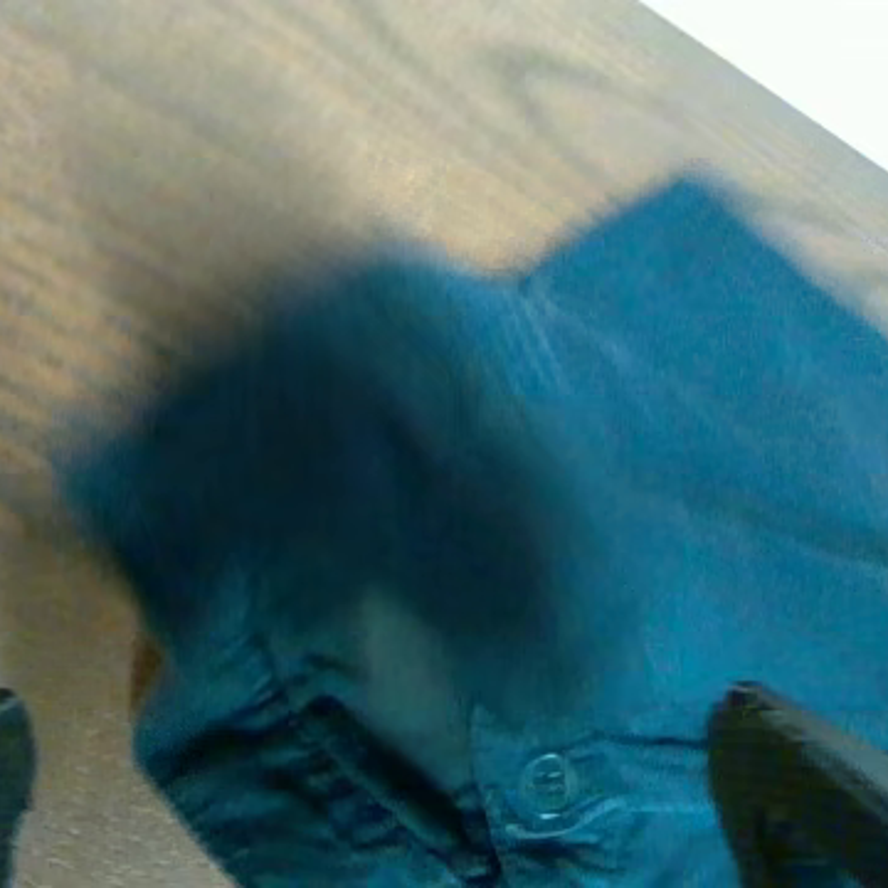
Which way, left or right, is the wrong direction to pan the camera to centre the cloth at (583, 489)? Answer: left
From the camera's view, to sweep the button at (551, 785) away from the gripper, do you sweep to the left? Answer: no
